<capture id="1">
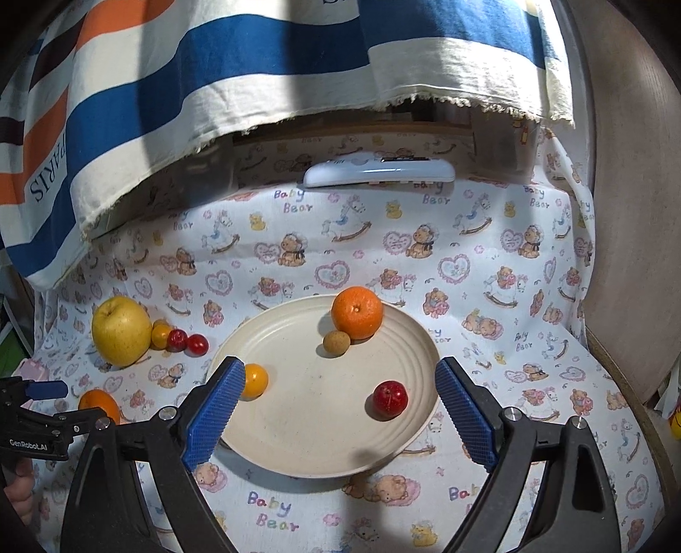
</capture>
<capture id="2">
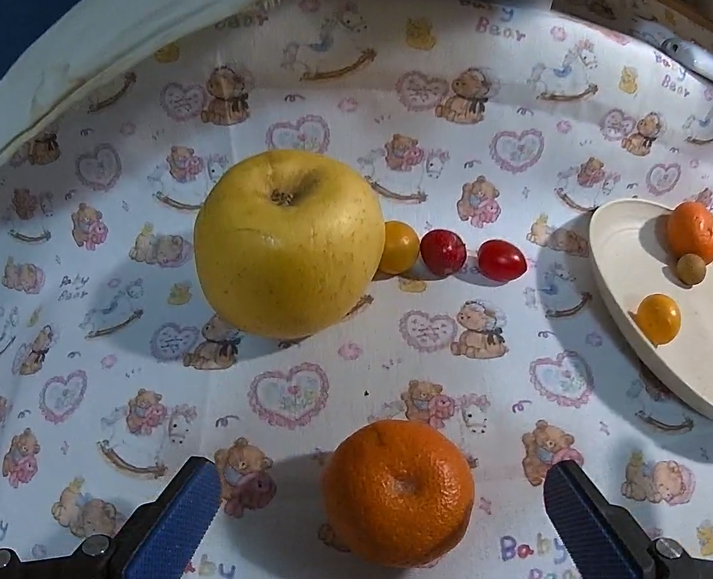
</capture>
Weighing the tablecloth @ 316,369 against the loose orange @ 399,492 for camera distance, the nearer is the loose orange.
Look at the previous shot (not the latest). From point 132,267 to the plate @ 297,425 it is 29.5cm.
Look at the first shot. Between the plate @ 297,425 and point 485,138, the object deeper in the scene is point 485,138.
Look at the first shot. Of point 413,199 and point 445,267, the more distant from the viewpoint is point 445,267.
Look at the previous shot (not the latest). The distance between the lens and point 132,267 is 26.9cm.
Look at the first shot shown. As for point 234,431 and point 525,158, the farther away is point 525,158.
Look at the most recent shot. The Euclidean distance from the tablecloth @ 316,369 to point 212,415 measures 5.2cm.
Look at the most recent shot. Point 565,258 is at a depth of 23.3cm.
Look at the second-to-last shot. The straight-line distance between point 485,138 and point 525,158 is 5.1cm.
